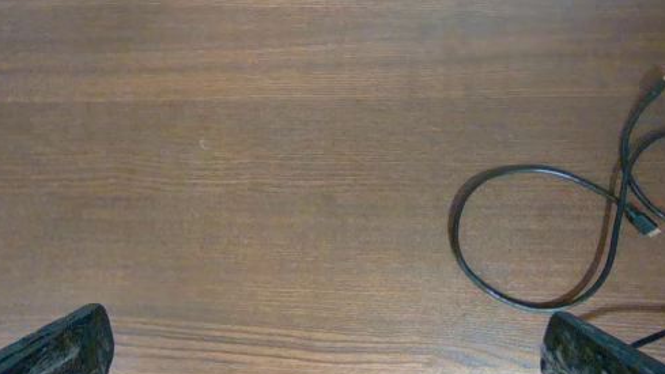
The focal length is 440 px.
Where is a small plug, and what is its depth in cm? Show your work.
Pixel: (641, 221)
Opposite edges: (627, 207), (654, 234)
Size in the image = √((654 - 627)² + (234 - 207)²) = 38 px
True size ≈ 3.7 cm
Depth = focal length × true size / size in the image = 440 × 3.7 / 38 = 42.8 cm
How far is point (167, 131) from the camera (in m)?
0.490
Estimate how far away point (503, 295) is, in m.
0.436
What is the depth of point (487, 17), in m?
0.498
